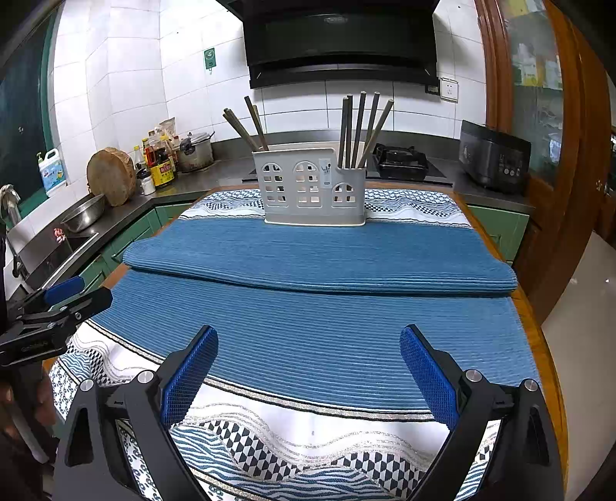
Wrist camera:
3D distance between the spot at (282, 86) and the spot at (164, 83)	0.784 m
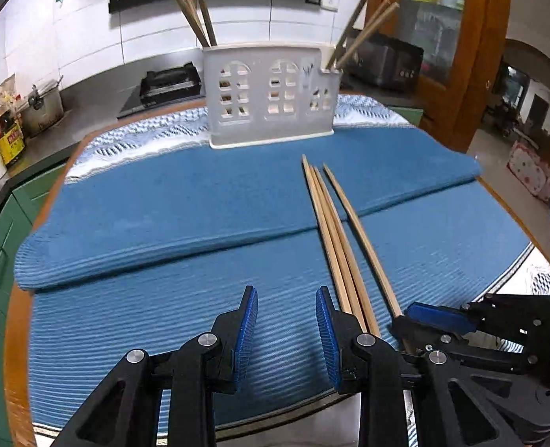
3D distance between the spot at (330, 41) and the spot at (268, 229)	1.220 m
